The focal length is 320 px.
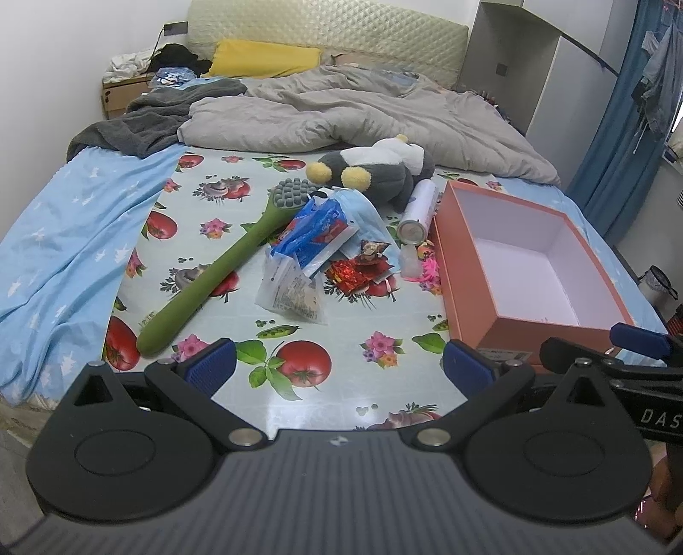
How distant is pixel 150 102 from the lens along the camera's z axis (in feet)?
2.93

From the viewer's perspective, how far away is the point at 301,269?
0.49m

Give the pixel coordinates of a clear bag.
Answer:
(293, 290)

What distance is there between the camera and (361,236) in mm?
554

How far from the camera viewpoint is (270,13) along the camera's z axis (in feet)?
4.80

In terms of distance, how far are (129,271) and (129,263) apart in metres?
0.01

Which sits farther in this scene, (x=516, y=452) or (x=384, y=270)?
(x=384, y=270)

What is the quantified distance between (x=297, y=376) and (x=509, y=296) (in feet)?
1.33

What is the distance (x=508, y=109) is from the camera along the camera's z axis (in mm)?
1917

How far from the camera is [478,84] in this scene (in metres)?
1.92

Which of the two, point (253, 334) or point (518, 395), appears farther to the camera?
point (253, 334)

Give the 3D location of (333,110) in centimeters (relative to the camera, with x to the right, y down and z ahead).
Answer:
(-1.9, -44.2, 82.8)

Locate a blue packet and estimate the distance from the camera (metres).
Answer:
(318, 233), 0.474 metres

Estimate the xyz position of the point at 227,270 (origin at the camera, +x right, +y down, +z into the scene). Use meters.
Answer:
(-0.171, 0.005, 0.465)

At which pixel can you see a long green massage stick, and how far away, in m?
(214, 273), 0.444 m

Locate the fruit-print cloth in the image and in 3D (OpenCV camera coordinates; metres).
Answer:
[299, 354], at (-0.052, 0.113, 0.398)

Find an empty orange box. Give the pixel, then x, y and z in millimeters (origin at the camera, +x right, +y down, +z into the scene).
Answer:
(465, 278), at (181, 16, 436)

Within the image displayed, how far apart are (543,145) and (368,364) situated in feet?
7.44

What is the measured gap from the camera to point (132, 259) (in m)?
0.41

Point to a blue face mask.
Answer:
[363,214]

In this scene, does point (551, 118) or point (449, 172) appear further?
point (551, 118)

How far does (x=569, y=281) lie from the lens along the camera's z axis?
55.3 centimetres

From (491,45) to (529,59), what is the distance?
298 millimetres
